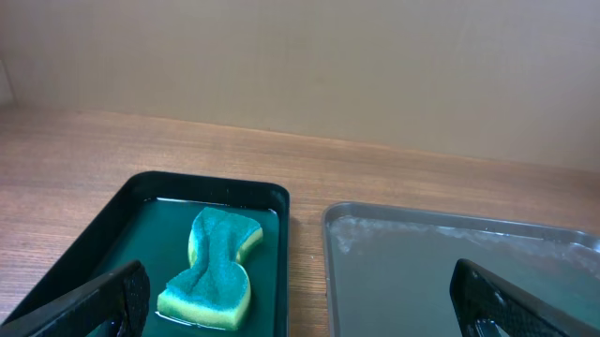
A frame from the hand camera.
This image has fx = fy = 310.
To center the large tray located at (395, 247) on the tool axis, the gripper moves 11.5cm to the right and 17.5cm down.
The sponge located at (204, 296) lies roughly 18.1cm from the fingertips.
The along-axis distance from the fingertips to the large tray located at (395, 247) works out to 21.8cm.
